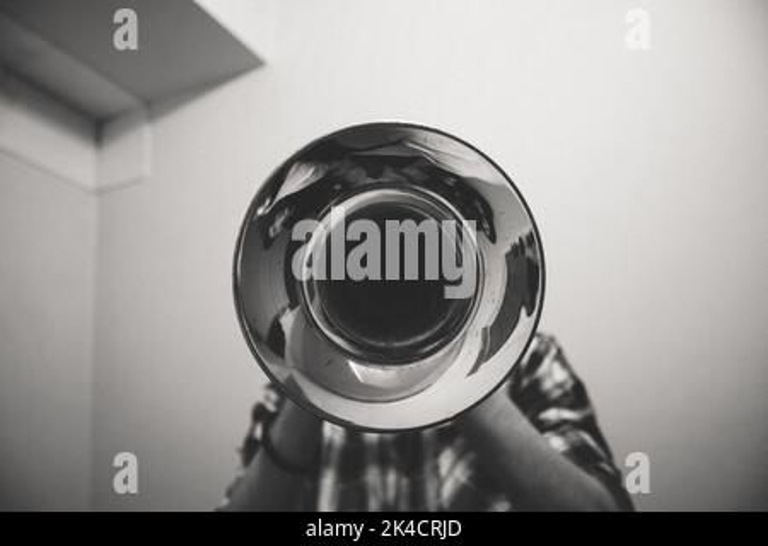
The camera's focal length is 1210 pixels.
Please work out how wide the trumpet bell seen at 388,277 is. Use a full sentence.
Measured across, the trumpet bell seen at 388,277 comes to 125 millimeters.
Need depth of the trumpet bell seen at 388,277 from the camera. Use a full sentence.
From the lens, the trumpet bell seen at 388,277 is about 488 millimeters away.
